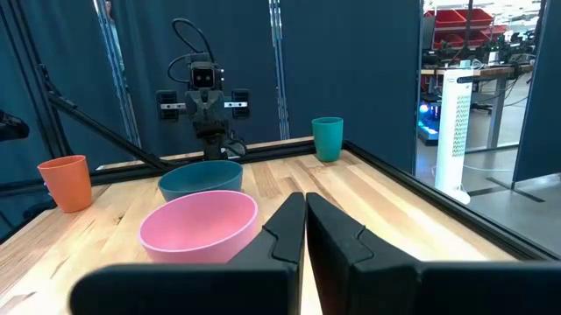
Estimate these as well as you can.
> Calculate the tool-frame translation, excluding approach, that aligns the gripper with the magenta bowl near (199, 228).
124 millimeters left, 177 millimeters down
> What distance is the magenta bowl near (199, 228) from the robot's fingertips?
325 millimeters
